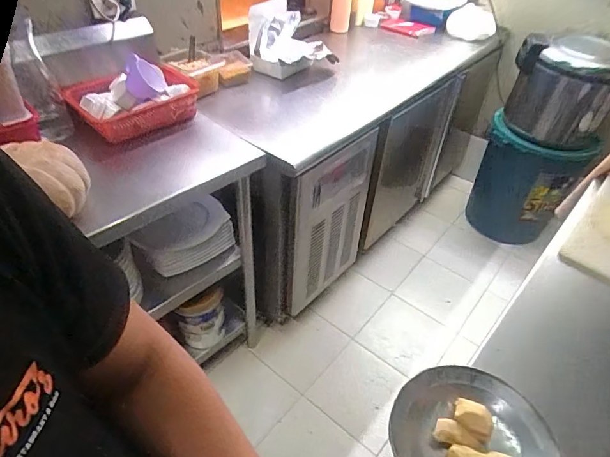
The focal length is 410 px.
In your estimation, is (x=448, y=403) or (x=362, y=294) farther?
(x=362, y=294)

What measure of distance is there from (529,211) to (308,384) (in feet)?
3.81

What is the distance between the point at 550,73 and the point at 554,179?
15.65 inches

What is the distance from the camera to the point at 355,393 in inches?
54.01

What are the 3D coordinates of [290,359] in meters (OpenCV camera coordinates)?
(-0.051, 0.454, 1.440)

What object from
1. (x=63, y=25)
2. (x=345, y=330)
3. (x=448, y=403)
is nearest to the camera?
(x=448, y=403)

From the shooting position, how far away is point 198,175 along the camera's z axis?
1.04 m

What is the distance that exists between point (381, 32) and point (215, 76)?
94.7cm

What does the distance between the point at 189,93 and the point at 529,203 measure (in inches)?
55.87

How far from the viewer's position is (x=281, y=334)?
1.50m

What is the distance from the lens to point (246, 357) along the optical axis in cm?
142.4

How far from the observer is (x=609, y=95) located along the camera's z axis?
145.9 cm

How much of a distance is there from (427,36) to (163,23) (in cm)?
116.9

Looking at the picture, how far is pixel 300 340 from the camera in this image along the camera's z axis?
1.50 meters

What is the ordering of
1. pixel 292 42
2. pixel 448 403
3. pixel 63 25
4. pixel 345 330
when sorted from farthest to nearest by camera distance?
pixel 345 330, pixel 292 42, pixel 63 25, pixel 448 403

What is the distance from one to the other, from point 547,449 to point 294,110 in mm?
1131

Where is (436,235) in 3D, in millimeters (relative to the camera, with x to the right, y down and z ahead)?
(597, 33, 1879)

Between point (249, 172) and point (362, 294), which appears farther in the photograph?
point (362, 294)

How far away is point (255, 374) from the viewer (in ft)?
4.55

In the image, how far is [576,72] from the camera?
4.774ft

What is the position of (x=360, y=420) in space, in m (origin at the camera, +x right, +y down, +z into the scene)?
(0.176, 0.608, 1.309)

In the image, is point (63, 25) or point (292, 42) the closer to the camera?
point (63, 25)

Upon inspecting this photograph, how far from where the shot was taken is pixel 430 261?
70.36 inches
